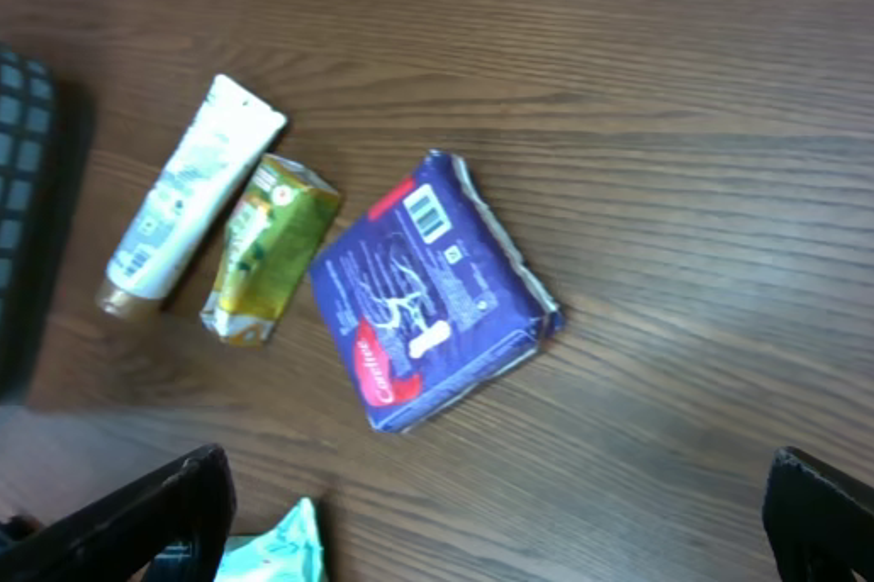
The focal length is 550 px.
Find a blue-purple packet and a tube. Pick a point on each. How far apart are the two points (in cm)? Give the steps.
Blue-purple packet: at (438, 309), depth ≈ 31.0 cm
Tube: at (235, 126), depth ≈ 43.2 cm
Offset in the image plane ≈ 22.0 cm
Depth offset = 43.2 - 31.0 = 12.2 cm
Straight-line distance = √(offset in the image plane² + depth offset²) = √(22.0² + 12.2²) = 25.2 cm
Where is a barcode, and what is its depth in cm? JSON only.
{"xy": [423, 206], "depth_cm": 32.3}
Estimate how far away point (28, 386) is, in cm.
54.5
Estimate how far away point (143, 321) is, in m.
0.489
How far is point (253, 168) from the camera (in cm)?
45.3
